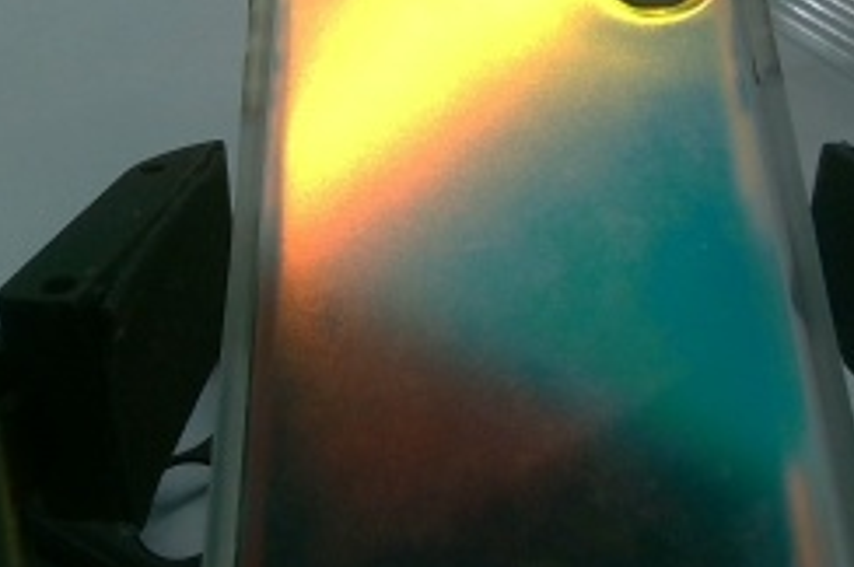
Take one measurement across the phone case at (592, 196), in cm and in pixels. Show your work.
Real span: about 6.3 cm
Opposite edges: (236, 196), (803, 196)
Span in the image = 803 - 236 = 567 px
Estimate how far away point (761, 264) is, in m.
0.081
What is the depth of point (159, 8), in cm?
25.7
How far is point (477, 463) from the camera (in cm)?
7.4
